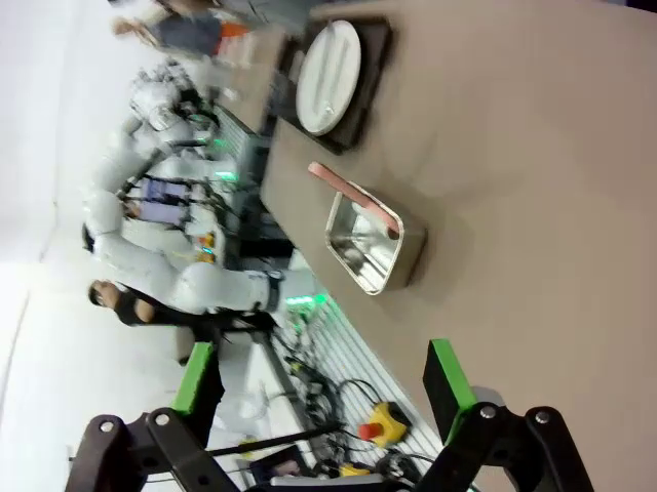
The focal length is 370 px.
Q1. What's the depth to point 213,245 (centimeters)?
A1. 213.5 cm

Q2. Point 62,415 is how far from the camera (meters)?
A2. 2.221 m

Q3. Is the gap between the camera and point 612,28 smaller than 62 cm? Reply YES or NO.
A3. YES

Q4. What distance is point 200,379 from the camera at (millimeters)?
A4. 113 mm

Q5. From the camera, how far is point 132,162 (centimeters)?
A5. 94.3 cm

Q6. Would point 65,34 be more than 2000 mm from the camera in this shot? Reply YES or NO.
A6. YES

